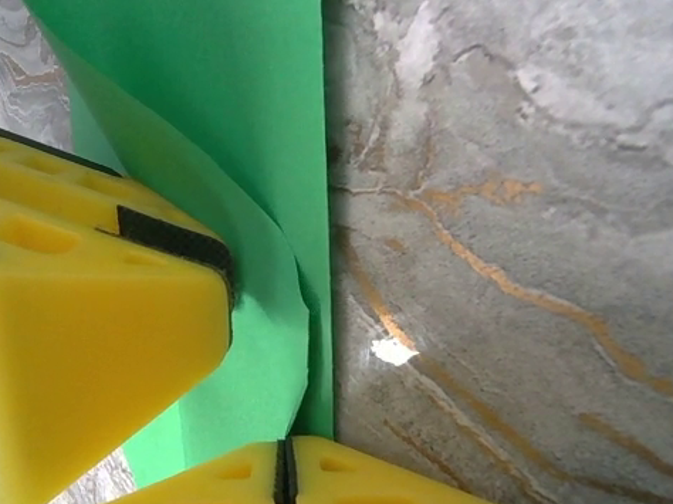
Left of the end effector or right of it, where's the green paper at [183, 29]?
left

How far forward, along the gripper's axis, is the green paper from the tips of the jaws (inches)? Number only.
1.4

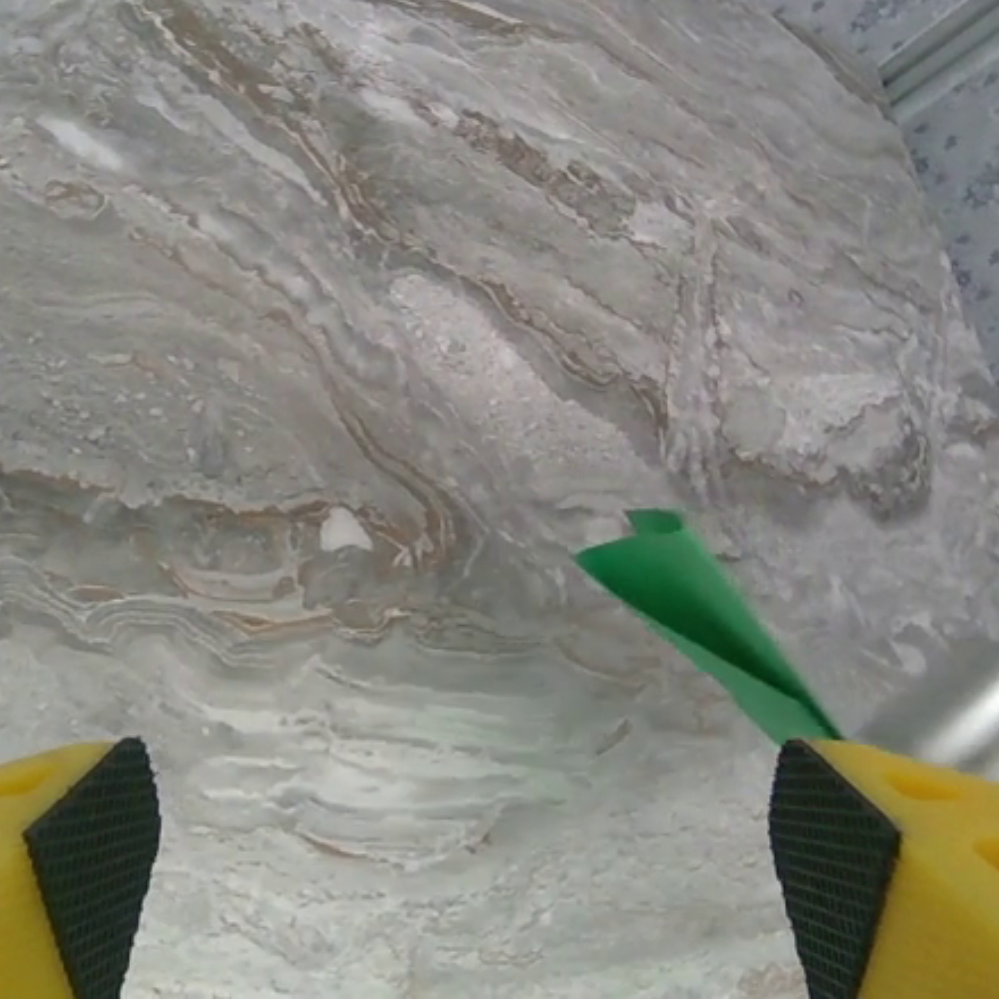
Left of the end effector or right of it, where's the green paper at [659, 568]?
right

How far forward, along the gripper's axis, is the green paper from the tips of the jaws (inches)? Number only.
7.5

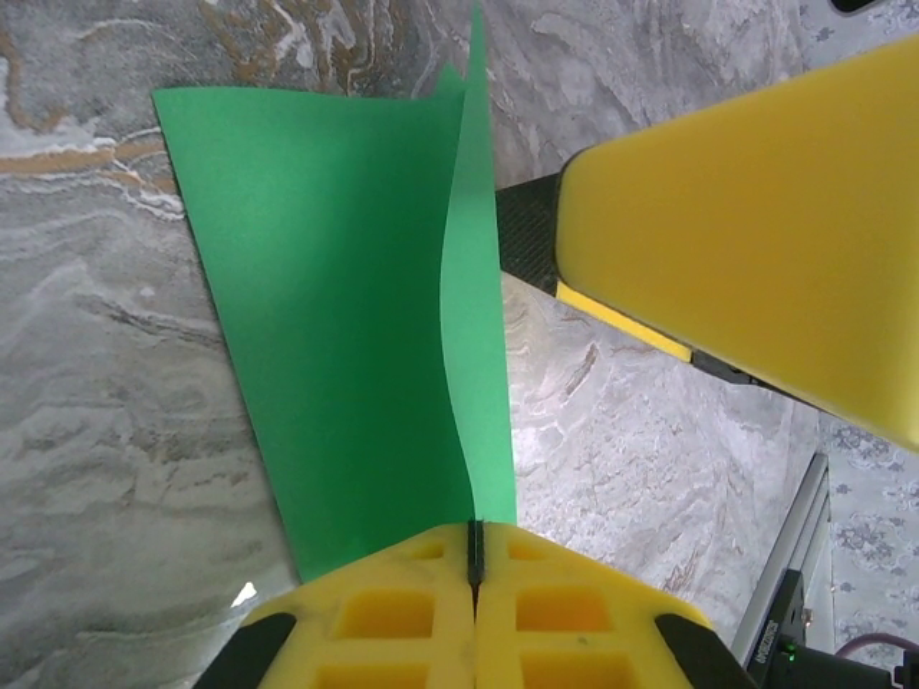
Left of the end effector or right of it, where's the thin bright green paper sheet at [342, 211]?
left

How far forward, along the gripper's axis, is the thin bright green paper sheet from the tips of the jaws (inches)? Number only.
1.4

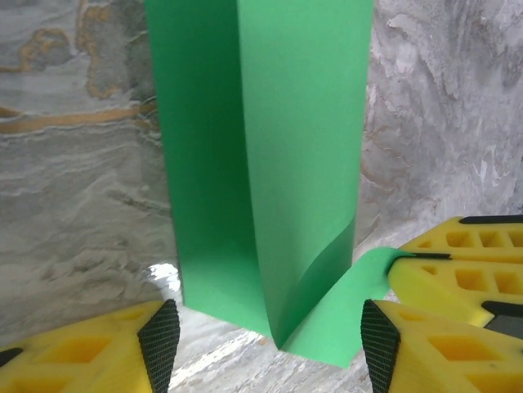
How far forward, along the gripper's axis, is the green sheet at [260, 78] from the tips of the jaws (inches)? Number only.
1.2

